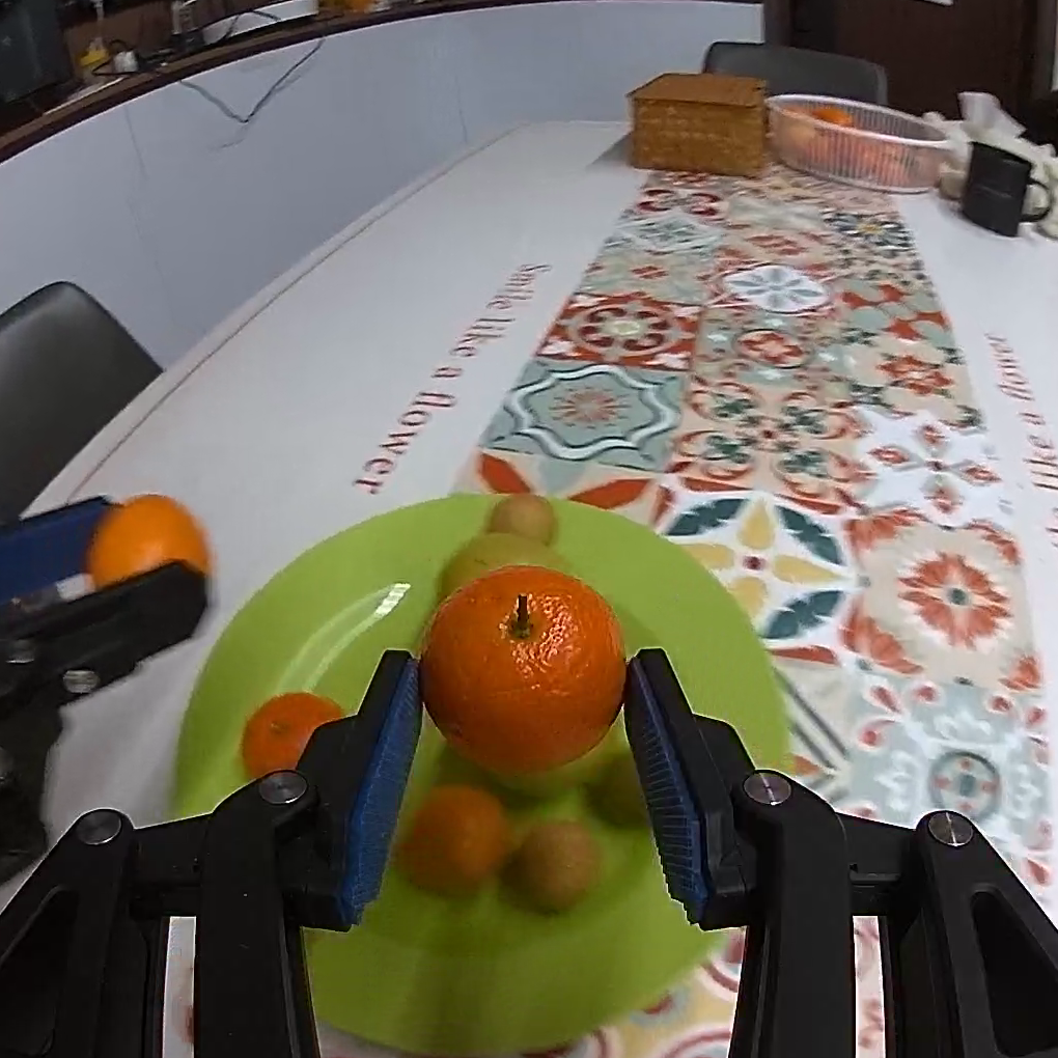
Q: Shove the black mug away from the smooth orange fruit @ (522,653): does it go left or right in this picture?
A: right
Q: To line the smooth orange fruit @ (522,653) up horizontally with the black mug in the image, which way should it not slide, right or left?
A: left
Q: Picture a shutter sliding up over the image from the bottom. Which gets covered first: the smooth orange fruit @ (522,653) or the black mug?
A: the smooth orange fruit
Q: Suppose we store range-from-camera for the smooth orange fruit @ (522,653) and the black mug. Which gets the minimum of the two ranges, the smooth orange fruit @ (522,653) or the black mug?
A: the smooth orange fruit
